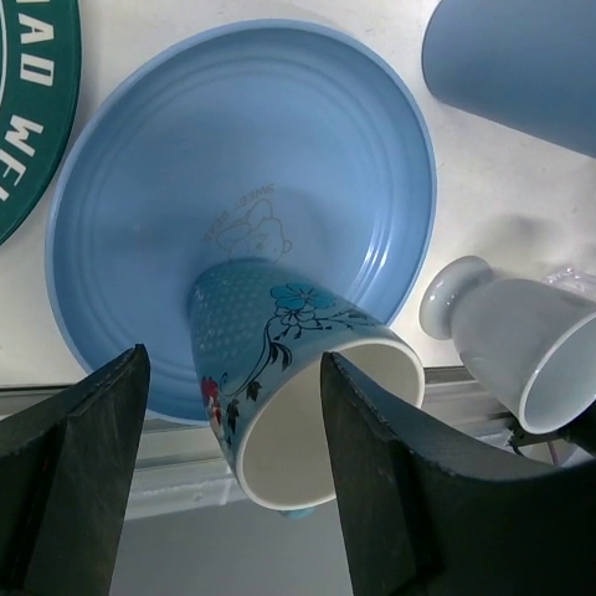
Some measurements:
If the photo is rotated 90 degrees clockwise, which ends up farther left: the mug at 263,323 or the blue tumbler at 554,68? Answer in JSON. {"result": "the mug"}
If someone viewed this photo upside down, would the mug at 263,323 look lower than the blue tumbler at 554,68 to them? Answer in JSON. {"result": "no"}
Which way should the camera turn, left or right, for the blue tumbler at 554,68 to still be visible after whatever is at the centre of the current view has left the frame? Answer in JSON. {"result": "right"}
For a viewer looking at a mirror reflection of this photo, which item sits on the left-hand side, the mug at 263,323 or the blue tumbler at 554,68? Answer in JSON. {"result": "the blue tumbler"}
